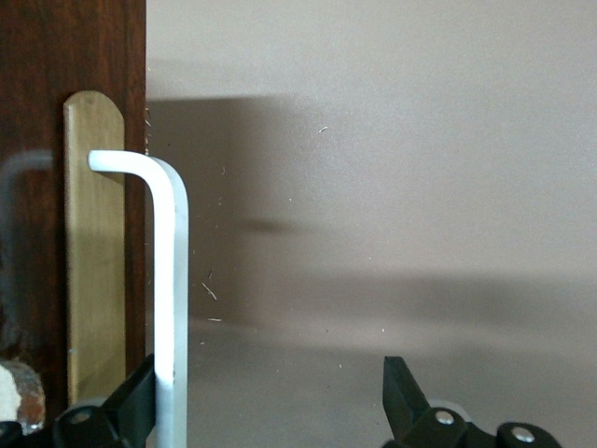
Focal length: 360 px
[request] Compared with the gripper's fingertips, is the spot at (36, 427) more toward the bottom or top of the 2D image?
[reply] bottom
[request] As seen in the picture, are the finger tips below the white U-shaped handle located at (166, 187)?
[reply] yes
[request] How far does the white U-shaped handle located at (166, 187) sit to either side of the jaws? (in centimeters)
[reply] 3.6 centimeters to the left
